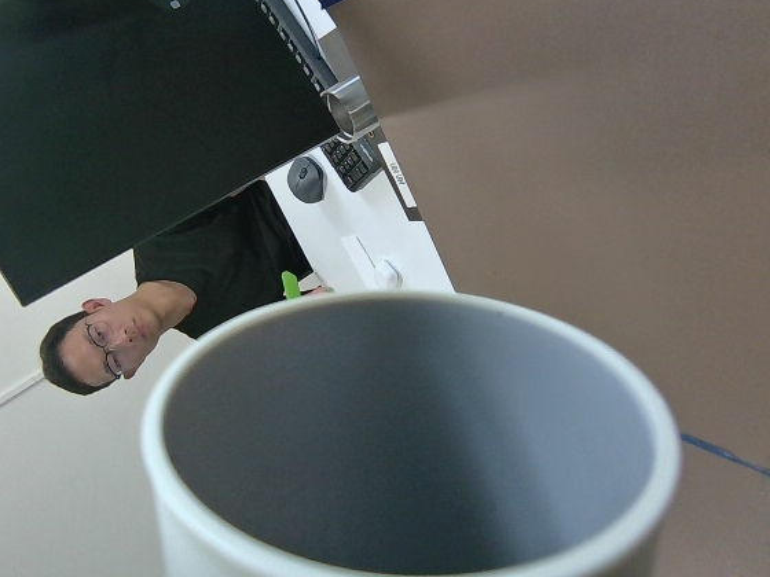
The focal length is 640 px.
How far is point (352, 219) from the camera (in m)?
1.043
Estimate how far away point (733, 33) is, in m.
0.301
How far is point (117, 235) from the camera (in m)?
0.518
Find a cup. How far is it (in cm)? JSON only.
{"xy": [382, 432], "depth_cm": 15.8}
